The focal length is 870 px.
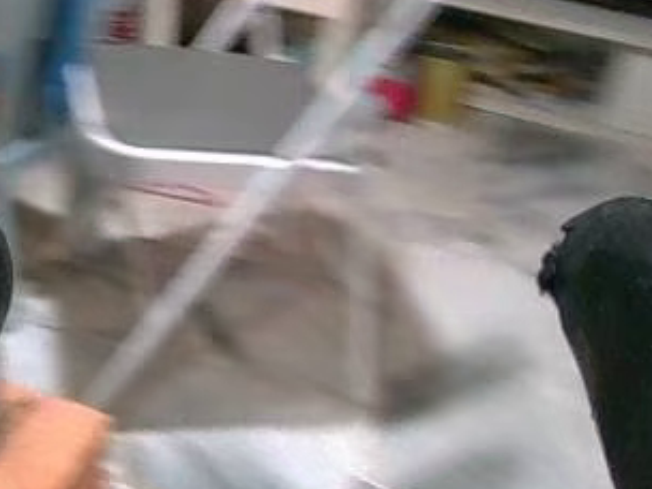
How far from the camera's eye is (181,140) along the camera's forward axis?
103.1cm

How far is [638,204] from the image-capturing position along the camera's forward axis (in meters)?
0.100

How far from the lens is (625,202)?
103 mm

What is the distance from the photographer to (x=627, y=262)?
0.092 m

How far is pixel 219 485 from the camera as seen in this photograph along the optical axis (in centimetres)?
112.1

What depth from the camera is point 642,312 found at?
89 mm
